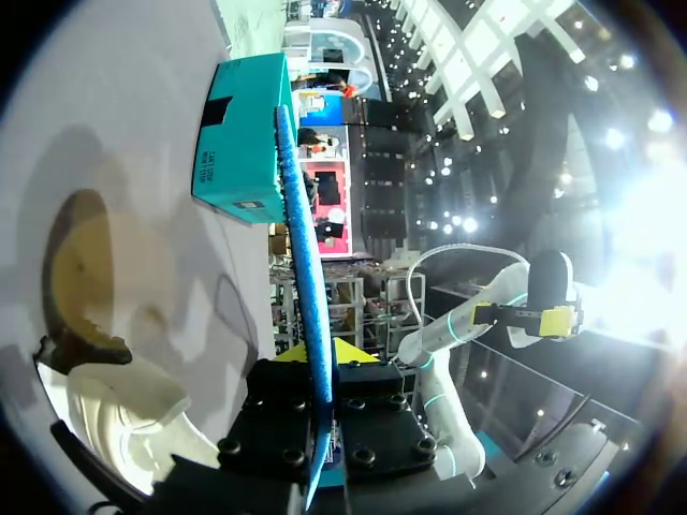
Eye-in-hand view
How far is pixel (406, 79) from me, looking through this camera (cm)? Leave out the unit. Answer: 606.7
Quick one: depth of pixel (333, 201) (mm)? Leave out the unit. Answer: 6613
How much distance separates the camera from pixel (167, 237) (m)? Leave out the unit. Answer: 0.240
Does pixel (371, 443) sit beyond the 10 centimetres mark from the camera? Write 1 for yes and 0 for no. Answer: 0
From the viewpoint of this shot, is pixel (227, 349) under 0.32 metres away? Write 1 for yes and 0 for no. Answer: 0
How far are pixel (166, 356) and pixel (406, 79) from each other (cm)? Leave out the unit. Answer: 918.3
